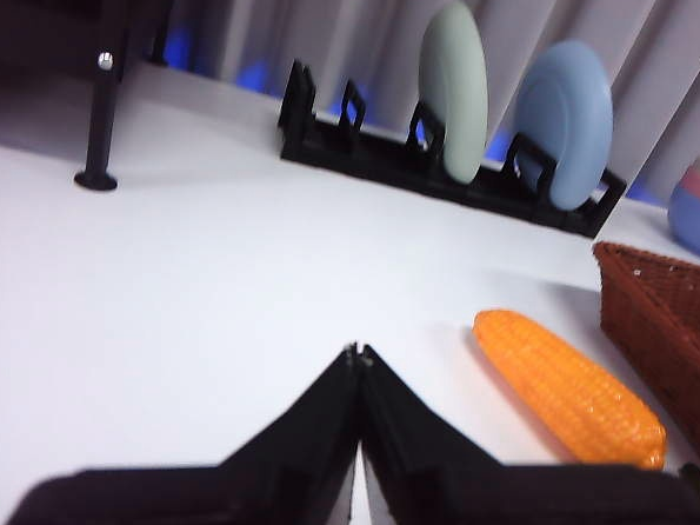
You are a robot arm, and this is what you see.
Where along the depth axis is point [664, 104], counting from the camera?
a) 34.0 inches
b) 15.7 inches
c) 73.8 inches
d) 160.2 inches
a
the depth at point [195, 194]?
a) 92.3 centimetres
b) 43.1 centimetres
b
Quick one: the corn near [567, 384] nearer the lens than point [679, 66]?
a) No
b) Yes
b
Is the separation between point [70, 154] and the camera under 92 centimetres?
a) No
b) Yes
b
